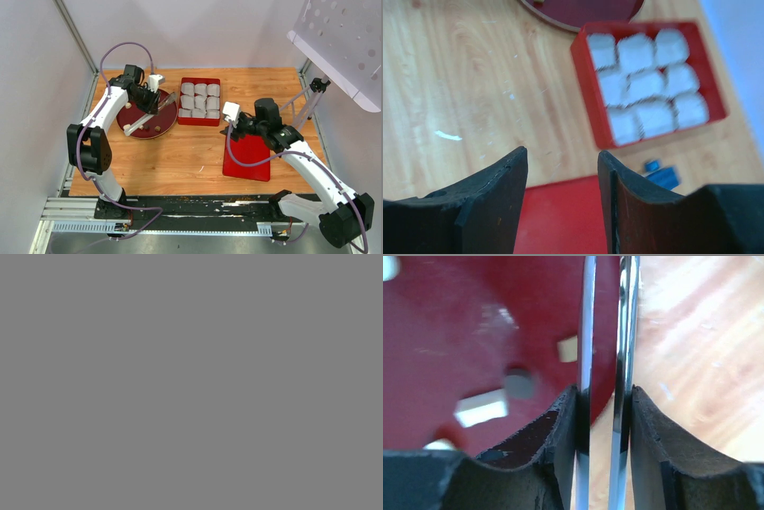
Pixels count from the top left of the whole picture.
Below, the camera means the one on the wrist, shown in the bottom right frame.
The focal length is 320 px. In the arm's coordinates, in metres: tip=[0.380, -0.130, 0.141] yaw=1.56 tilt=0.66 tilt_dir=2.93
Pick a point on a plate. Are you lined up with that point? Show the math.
Plate: at (419, 334)
Where the gripper would land if lowered straight down: (581, 340)
Offset right in the image: about -0.124 m
Offset up in the image: about 0.005 m
Image right, in the arm's axes = (cos(yaw), sin(yaw)) = (cos(1.56), sin(1.56)) = (0.011, 1.000)
Image up, in the arm's axes = (-sin(yaw), cos(yaw)) = (-1.000, 0.011)
Move = offset right * image right + offset up * image up = -0.124 * (0.011, 1.000) + 0.005 * (-1.000, 0.011) = (-0.006, -0.124) m
Target = tip + move = (0.380, -0.130) + (-0.006, -0.124) = (0.374, -0.254) m
Distance to move = sqrt((-0.006)^2 + (-0.124)^2) = 0.124 m
Lined up (within 0.02 m)? 0.124 >= 0.02, so no
